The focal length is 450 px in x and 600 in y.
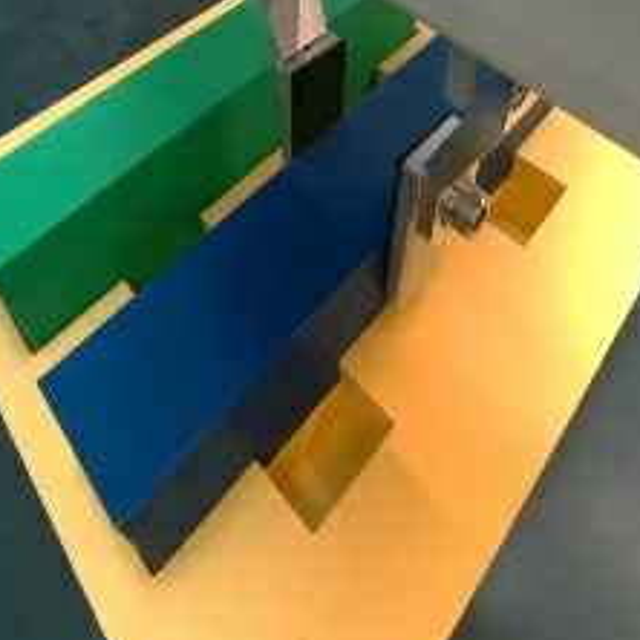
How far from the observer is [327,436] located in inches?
6.03

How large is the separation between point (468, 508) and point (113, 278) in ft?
0.414

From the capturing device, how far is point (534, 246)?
0.154 meters

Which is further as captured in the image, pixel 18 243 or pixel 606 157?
pixel 606 157

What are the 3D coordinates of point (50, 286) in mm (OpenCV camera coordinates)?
(-84, -8, 141)

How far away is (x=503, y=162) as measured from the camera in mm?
173

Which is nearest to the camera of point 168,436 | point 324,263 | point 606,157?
point 168,436

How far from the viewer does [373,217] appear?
127 millimetres

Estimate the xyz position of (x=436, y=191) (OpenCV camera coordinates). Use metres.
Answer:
(0.028, -0.023, 0.108)

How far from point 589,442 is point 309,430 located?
114mm

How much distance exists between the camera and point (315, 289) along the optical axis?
4.54 inches

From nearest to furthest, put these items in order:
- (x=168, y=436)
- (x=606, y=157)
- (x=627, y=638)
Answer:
(x=168, y=436) → (x=627, y=638) → (x=606, y=157)

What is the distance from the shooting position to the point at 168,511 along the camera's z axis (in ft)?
0.331

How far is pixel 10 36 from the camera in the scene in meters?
0.272

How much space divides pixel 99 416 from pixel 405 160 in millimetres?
82

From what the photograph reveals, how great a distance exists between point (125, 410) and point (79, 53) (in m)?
0.262

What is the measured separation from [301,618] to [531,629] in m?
0.089

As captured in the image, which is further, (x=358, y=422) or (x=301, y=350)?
(x=358, y=422)

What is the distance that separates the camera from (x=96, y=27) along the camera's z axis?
11.55 inches

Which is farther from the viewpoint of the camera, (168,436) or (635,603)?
(635,603)

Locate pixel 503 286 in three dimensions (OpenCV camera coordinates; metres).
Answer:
(0.060, -0.008, 0.147)

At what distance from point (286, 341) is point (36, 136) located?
11.2 cm

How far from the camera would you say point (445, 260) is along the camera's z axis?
0.504ft
